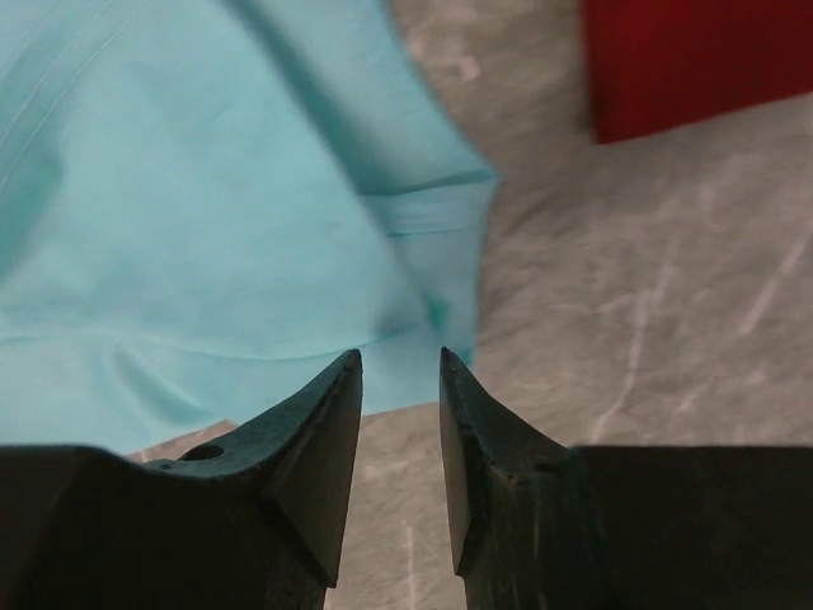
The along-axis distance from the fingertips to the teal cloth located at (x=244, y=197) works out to 6.4 cm.
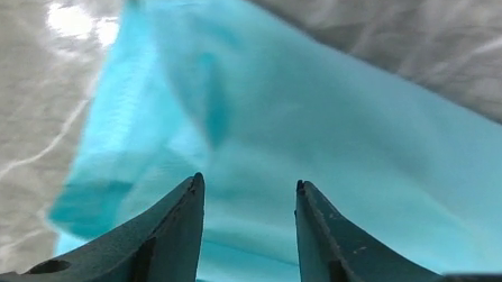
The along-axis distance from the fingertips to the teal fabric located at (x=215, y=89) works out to 3.5 cm.
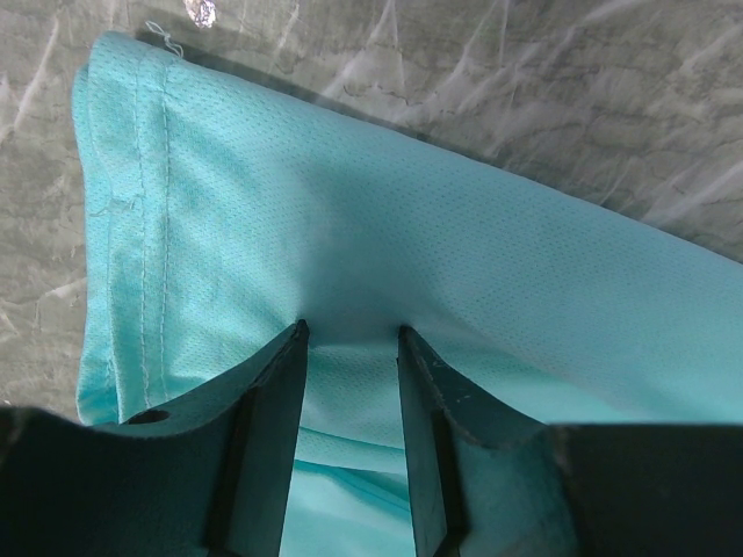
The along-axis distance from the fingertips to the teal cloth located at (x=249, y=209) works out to 1.1 cm.
